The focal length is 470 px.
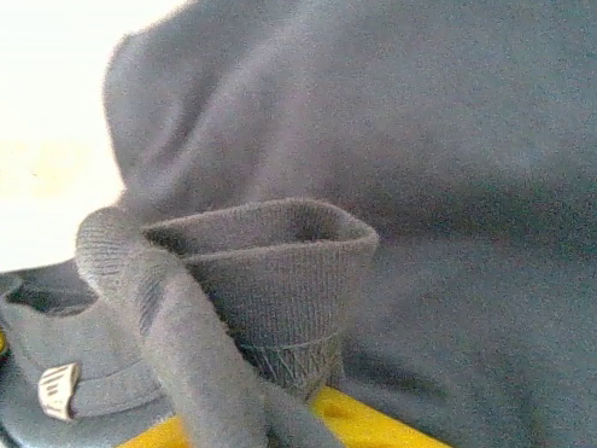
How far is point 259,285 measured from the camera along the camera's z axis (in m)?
0.08

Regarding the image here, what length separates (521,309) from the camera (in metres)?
0.14

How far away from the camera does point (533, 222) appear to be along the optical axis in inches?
5.42

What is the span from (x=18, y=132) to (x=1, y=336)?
1.184ft

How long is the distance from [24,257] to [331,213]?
52.3 centimetres

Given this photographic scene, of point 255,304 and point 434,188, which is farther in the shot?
point 434,188

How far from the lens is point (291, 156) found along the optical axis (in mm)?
184

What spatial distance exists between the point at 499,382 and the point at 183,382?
105 mm

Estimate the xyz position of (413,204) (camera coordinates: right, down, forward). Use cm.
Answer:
(3.7, -0.6, 15.6)

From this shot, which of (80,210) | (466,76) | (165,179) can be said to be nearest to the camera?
(466,76)

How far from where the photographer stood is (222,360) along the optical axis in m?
0.07

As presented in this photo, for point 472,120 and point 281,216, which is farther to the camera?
point 472,120

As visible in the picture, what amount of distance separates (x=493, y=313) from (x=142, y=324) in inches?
4.24

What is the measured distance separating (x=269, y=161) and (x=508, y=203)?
9.1 cm

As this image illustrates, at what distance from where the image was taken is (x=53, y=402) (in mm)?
177

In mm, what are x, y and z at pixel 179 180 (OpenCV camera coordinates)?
(-54, -20, 213)

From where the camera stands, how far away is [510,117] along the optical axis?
0.14 metres

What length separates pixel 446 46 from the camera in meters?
0.15

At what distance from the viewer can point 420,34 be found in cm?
15.6

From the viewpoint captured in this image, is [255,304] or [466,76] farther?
[466,76]

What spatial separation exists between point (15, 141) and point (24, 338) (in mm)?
387

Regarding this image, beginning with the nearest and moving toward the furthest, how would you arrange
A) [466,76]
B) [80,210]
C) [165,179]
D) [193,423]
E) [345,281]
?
1. [193,423]
2. [345,281]
3. [466,76]
4. [165,179]
5. [80,210]

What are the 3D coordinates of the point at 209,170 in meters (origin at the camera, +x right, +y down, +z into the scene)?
(-0.039, -0.023, 0.206)
